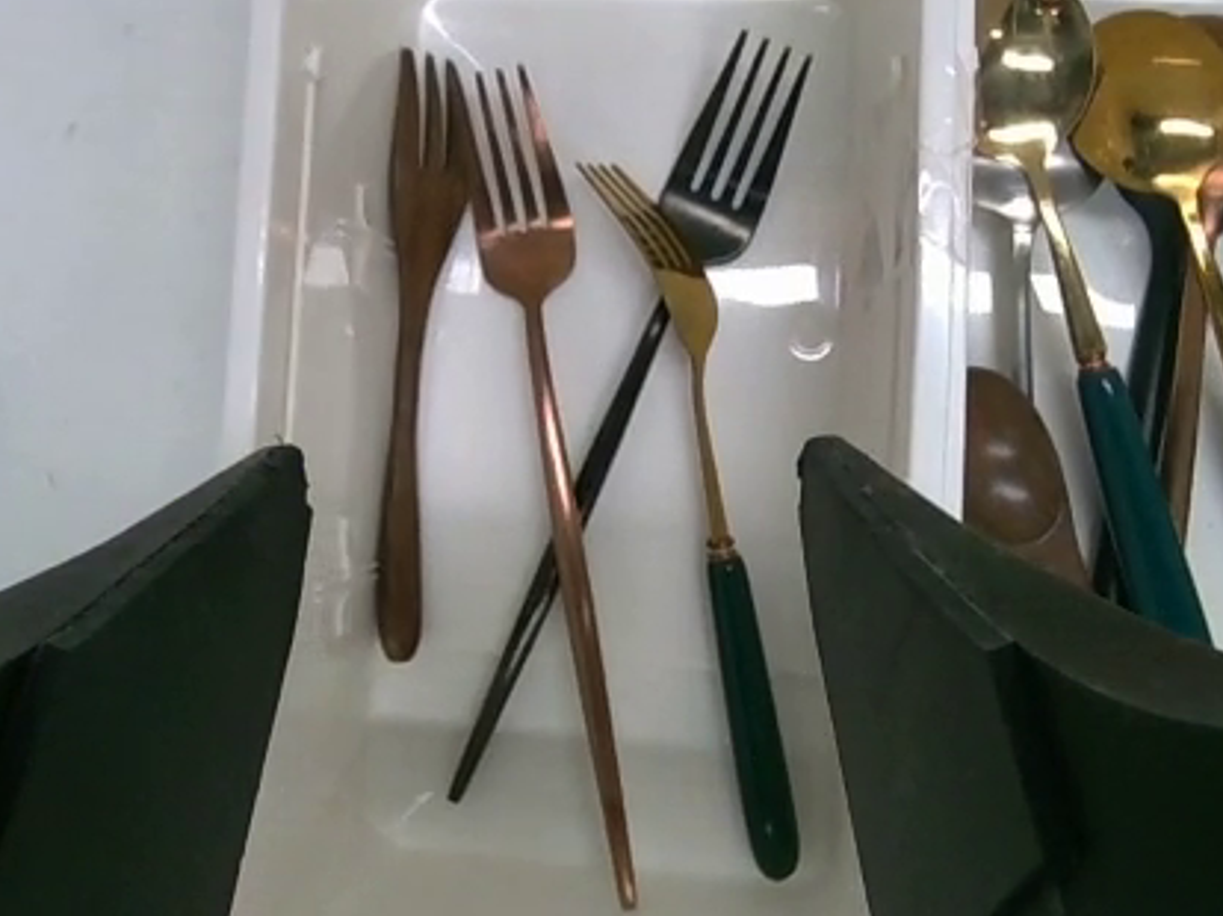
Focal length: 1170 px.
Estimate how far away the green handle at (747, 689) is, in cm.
29.3
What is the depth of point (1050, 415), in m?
0.306
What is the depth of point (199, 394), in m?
0.330
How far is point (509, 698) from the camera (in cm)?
31.1
